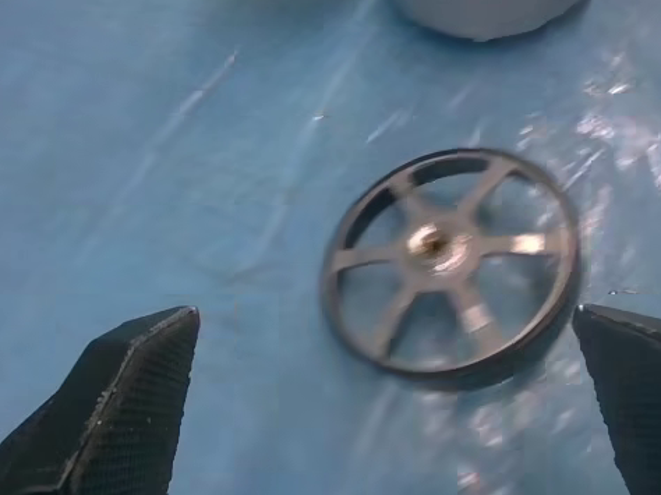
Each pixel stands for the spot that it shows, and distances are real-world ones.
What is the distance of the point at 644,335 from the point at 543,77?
173 millimetres

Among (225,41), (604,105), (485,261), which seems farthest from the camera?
(225,41)

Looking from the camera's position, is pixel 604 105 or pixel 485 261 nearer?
pixel 485 261

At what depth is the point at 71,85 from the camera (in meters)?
0.294

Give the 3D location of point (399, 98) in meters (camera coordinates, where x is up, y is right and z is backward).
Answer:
(0.064, 0.030, -0.238)

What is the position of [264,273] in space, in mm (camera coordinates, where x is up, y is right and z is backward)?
(-11, -26, -215)

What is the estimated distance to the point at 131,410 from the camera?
71 millimetres

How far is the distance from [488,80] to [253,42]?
0.112m

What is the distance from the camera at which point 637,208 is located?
0.195 metres

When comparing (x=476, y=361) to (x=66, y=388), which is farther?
(x=476, y=361)

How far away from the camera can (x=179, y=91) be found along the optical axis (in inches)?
10.46

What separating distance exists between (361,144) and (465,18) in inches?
2.47

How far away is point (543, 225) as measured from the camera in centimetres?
19.0

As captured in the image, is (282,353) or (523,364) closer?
(523,364)

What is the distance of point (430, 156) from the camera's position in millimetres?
190

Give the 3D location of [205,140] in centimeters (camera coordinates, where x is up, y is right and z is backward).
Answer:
(4.8, -5.6, -24.9)

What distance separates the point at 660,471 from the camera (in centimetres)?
7.6

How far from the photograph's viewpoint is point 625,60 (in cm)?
22.4

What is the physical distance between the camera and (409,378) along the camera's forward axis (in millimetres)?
184

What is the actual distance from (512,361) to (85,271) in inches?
7.07

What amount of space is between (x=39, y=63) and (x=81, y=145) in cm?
7.6

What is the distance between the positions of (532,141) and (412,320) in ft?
0.291

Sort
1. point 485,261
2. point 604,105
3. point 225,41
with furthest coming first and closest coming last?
1. point 225,41
2. point 604,105
3. point 485,261
